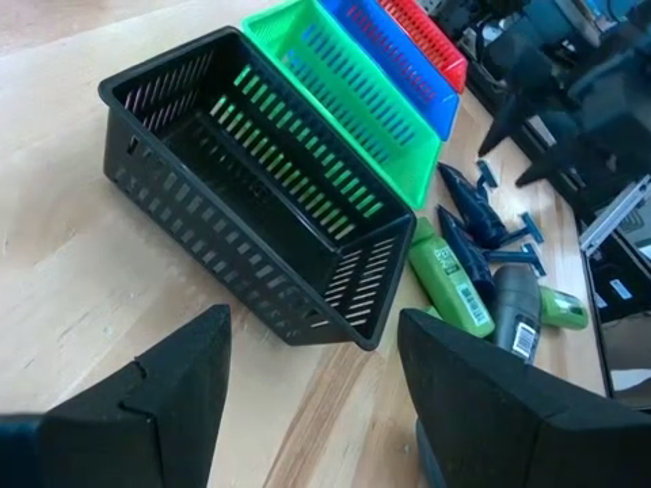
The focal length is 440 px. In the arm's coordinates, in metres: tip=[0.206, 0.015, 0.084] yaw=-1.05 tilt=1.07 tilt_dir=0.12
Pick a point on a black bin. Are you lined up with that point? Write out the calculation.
Black bin: pixel (246, 204)
Going straight down, the gripper lands at: (151, 411)
Error right in the image: about 0.038 m
Error up in the image: about 0.129 m
Image right, in the arm's axes = (cos(yaw), sin(yaw)) = (cos(-1.05), sin(-1.05)) = (0.498, -0.867)
Image up, in the arm's axes = (-sin(yaw), cos(yaw)) = (0.867, 0.498)
Move = error right * image right + error up * image up = 0.038 * (0.498, -0.867) + 0.129 * (0.867, 0.498) = (0.131, 0.031) m
Target = tip + move = (0.206, 0.015) + (0.131, 0.031) = (0.337, 0.046) m
Distance to move = sqrt(0.131^2 + 0.031^2) = 0.135 m
Lined up (within 0.02 m)? 0.135 >= 0.02, so no
